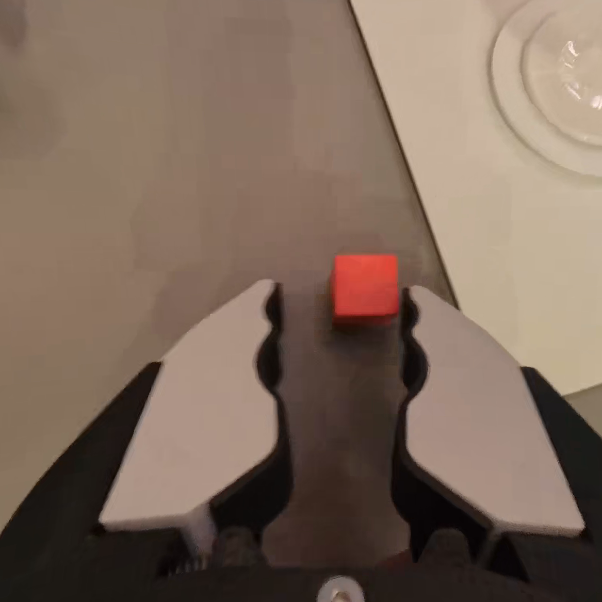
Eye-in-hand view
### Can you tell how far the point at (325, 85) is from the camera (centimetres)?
17.1

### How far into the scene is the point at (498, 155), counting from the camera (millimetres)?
159

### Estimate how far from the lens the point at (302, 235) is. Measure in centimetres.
15.7

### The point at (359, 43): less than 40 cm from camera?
yes

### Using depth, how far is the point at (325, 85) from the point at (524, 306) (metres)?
0.117

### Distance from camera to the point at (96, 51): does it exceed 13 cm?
yes

